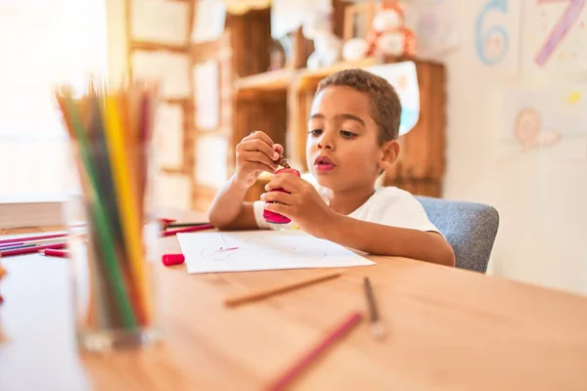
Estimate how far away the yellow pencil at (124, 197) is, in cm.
35.9
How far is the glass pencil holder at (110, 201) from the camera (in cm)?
35.9
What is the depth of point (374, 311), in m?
0.423
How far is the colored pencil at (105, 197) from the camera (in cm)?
35.7
